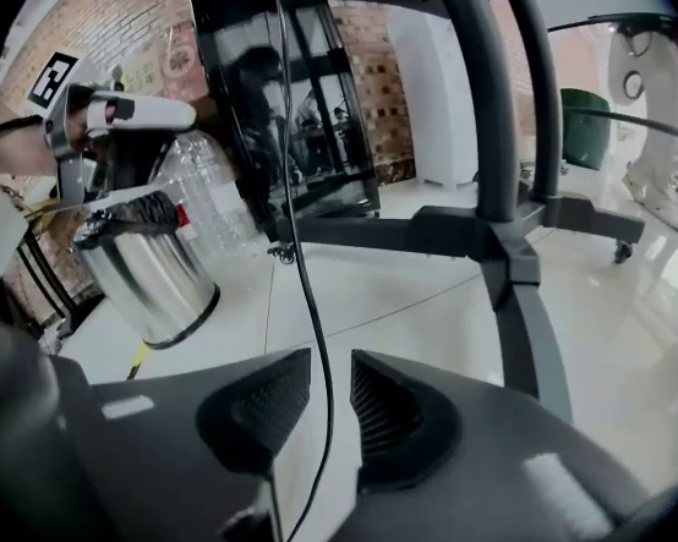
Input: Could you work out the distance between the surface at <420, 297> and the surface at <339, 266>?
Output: 188 mm
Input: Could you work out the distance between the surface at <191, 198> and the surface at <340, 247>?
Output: 420 mm
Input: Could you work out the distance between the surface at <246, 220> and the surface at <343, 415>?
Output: 631 mm
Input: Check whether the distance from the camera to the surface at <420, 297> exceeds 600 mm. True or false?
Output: false
